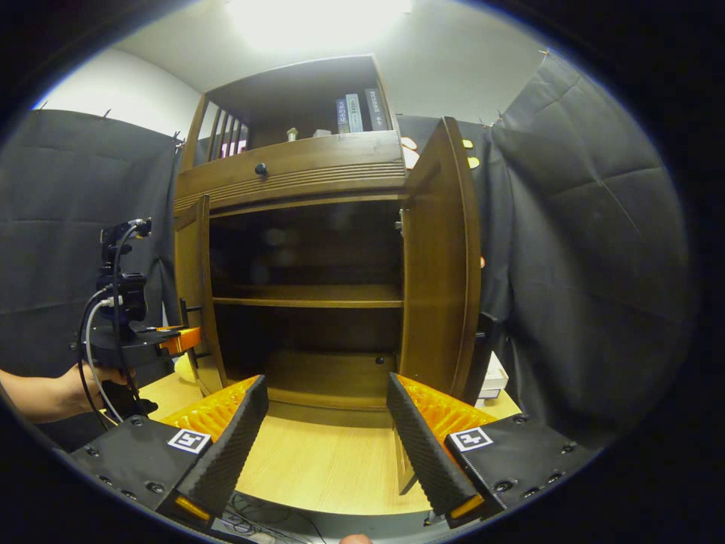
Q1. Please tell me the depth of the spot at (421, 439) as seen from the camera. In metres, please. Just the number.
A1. 0.078

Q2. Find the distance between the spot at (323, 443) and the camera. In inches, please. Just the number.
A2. 16.5

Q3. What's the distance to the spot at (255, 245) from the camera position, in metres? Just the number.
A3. 0.841

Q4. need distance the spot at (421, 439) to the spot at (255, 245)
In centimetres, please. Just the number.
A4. 89.7

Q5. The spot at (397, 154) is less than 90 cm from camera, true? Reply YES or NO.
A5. YES.

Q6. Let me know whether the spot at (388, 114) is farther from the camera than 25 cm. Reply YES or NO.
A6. YES.

